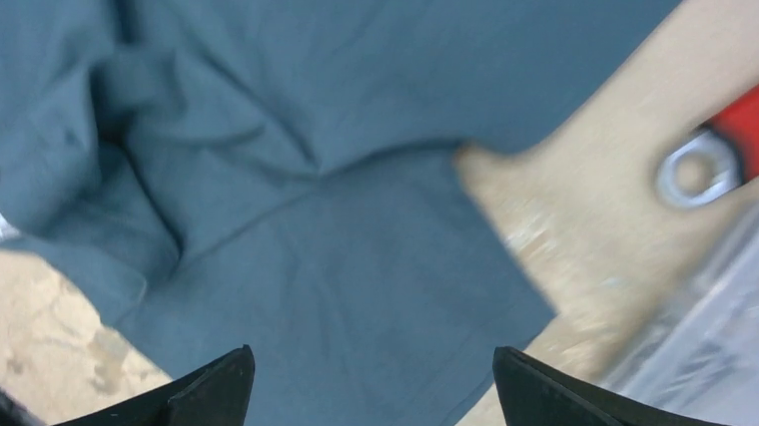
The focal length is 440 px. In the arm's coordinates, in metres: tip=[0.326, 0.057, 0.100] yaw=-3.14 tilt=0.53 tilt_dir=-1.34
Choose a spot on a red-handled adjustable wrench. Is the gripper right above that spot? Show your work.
Red-handled adjustable wrench: at (758, 110)
Going straight down, the gripper lands at: (394, 276)
Gap right in the image ≈ 0.156 m
Gap up in the image ≈ 0.084 m
Image right, in the arm's axes = (cos(yaw), sin(yaw)) = (cos(-3.14), sin(-3.14)) = (-1.000, -0.002)
Image up, in the arm's axes = (-sin(yaw), cos(yaw)) = (0.002, -1.000)
Move = gap right × image right + gap up × image up = 0.156 × (-1.000, -0.002) + 0.084 × (0.002, -1.000) = (-0.156, -0.084) m
Goal = tip + move = (0.326, 0.057) + (-0.156, -0.084) = (0.170, -0.027) m
Distance to move = √((-0.156)² + (-0.084)²) = 0.177 m
Lined up (within 0.02 m)? 0.177 ≥ 0.02, so no
